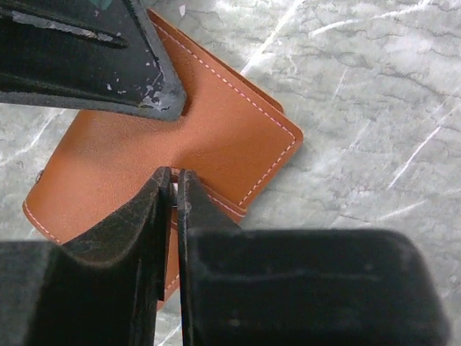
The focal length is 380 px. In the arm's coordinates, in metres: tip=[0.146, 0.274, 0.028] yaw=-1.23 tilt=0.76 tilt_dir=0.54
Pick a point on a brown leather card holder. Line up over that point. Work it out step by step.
Brown leather card holder: pixel (234, 139)
Going straight down, the gripper lands at: (187, 167)
Gap right in the picture ≈ 0.021 m
Gap up in the picture ≈ 0.016 m
Picture right, in the arm's axes = (cos(yaw), sin(yaw)) = (cos(-1.23), sin(-1.23)) = (0.334, -0.942)
Picture up, in the arm's axes = (-sin(yaw), cos(yaw)) = (0.942, 0.334)
Move = gap right × picture right + gap up × picture up = 0.021 × (0.334, -0.942) + 0.016 × (0.942, 0.334) = (0.022, -0.014) m
New position = tip + move = (0.146, 0.274) + (0.022, -0.014) = (0.168, 0.260) m
Distance to move = √(0.022² + (-0.014)²) = 0.026 m
Lined up before the move (within 0.02 m)? 0.026 ≥ 0.02, so no
